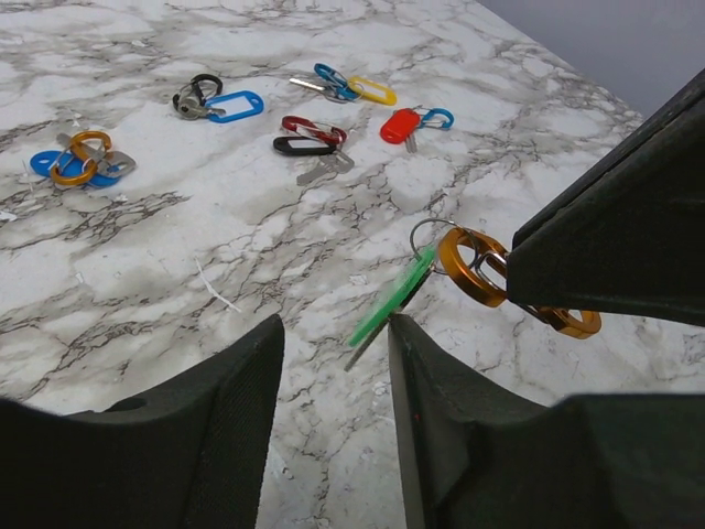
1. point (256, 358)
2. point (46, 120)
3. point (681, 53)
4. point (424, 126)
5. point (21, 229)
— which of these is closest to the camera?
point (256, 358)

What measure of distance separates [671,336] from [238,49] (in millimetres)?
420

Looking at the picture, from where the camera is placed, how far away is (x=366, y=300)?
0.251 metres

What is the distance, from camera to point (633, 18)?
0.536 meters

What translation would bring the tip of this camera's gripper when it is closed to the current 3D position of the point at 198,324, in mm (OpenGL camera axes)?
(-72, -9, -67)

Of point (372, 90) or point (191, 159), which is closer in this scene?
point (191, 159)

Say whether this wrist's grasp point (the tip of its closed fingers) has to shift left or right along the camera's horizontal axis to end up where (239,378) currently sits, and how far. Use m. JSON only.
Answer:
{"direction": "left", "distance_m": 0.017}

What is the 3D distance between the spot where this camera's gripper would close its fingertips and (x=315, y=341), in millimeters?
82

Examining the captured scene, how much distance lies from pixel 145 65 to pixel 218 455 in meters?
0.357

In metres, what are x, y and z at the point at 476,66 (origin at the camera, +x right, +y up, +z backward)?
(0.139, 0.235, -0.496)

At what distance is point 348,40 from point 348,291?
326mm

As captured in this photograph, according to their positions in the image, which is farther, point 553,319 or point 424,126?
point 424,126

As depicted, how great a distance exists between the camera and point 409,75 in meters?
0.441

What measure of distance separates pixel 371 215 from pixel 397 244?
0.028m

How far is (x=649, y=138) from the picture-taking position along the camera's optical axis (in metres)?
0.083

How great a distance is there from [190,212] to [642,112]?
22.56 inches

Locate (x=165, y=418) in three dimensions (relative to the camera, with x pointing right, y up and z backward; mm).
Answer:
(-27, -21, -61)

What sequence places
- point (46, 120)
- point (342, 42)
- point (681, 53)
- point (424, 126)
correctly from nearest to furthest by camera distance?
point (46, 120), point (424, 126), point (342, 42), point (681, 53)

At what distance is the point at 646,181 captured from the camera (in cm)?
8.1

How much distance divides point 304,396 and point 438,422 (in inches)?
6.02

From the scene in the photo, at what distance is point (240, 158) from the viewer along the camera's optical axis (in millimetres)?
299

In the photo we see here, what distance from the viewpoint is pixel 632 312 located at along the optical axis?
3.58 inches

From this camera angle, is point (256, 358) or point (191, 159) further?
point (191, 159)

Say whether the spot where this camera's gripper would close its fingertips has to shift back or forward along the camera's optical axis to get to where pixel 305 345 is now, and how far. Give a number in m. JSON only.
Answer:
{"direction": "forward", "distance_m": 0.075}

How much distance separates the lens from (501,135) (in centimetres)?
41.2

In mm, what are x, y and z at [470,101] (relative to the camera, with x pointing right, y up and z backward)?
(117, 172, -438)

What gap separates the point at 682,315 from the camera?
86 mm
